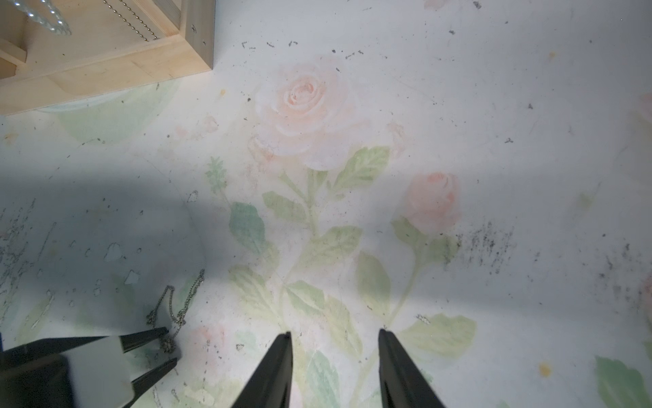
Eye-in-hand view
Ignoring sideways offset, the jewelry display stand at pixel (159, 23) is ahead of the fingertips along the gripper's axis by 19.8 centimetres.
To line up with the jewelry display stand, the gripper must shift left.
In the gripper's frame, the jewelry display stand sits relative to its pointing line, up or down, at 13.9 centimetres up.
